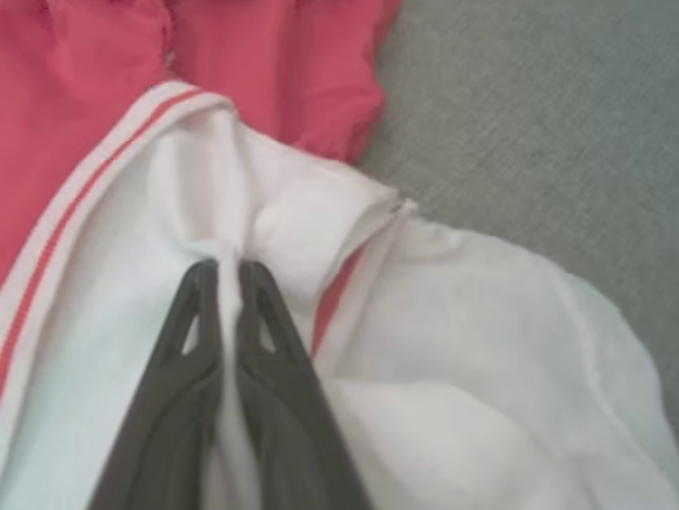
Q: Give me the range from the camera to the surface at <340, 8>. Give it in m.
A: 0.180 m
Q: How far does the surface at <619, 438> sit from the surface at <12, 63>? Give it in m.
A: 0.165 m
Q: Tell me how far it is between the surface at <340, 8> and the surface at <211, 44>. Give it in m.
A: 0.045 m
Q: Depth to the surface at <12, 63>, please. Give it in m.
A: 0.140 m
